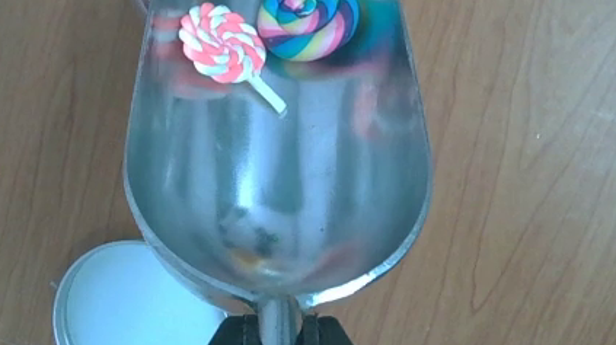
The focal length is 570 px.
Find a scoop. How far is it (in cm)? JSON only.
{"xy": [275, 214], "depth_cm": 11.4}
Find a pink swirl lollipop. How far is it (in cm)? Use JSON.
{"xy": [223, 47], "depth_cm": 12.9}
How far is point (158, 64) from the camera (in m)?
0.123
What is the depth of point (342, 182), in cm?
11.5
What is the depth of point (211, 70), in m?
0.127
